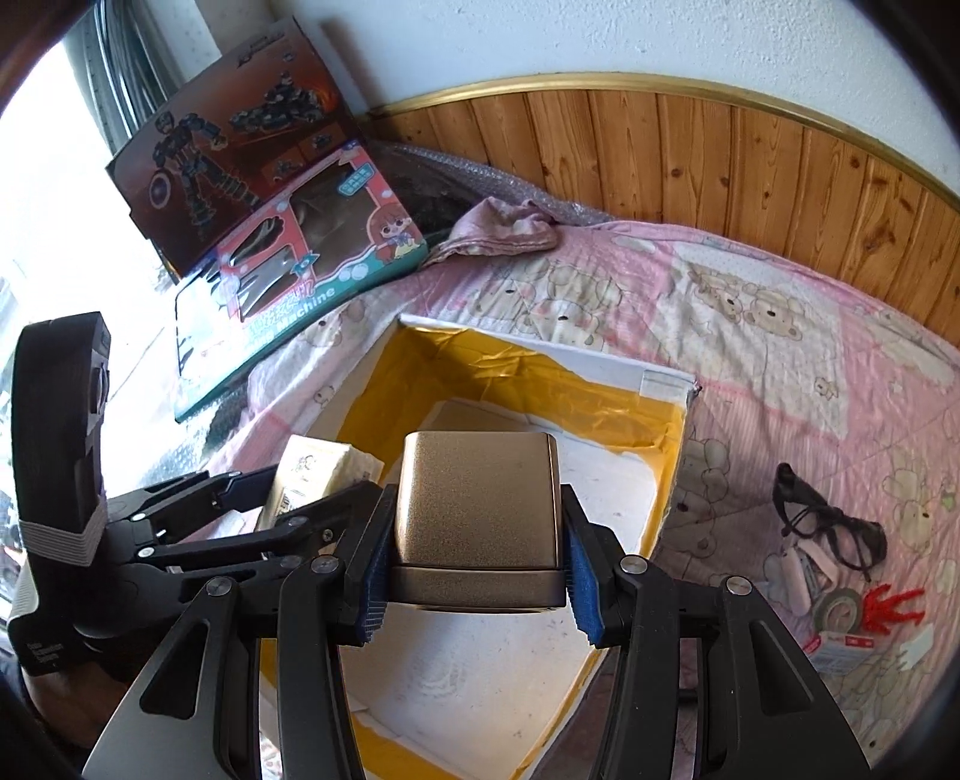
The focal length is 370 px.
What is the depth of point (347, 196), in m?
0.48
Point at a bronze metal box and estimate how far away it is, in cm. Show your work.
Location: (478, 499)
Edge pixels: (396, 521), (560, 521)
Size in the image = 560 - 396 = 164 px
Real size ≈ 4.5 cm
Depth = focal length × real size / size in the image = 370 × 4.5 / 164 = 10.2 cm
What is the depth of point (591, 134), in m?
0.38
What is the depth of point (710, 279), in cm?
37.2
